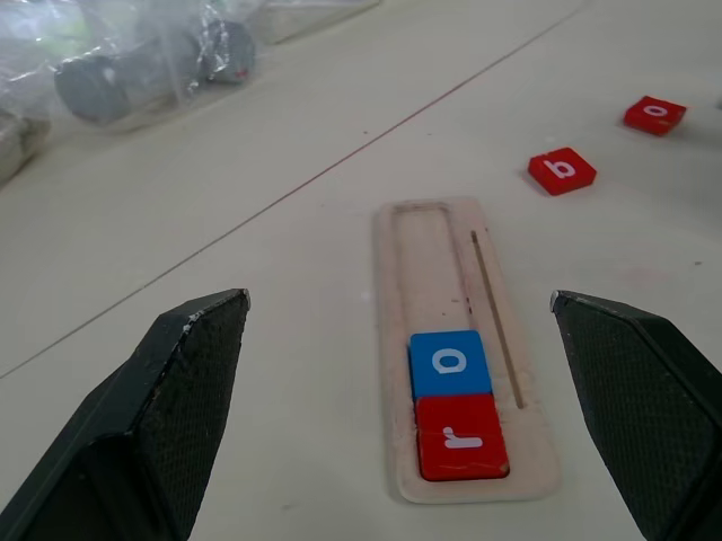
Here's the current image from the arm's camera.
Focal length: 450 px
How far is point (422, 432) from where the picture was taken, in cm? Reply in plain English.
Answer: Measured from the camera, point (422, 432) is 16.3 centimeters away.
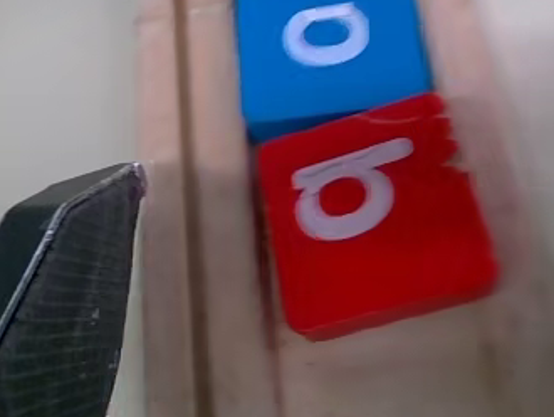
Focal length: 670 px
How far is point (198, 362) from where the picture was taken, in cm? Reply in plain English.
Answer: Measured from the camera, point (198, 362) is 9.9 centimeters away.
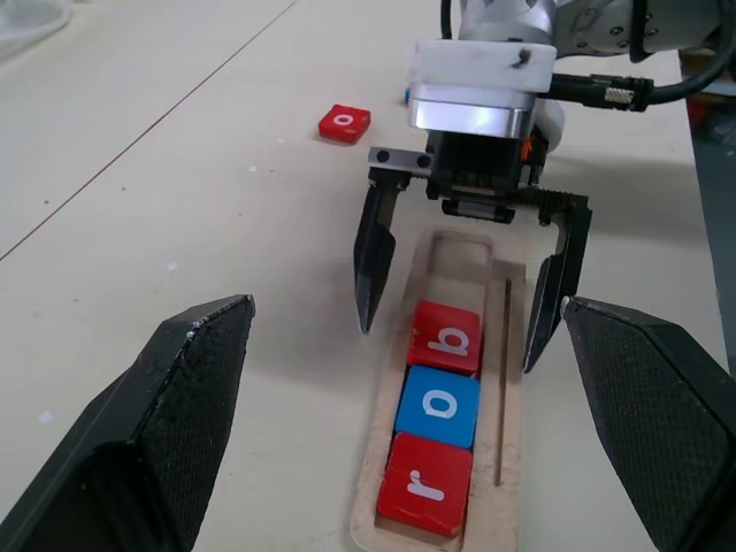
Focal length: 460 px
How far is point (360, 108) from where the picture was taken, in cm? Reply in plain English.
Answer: Measured from the camera, point (360, 108) is 33.4 centimeters away.
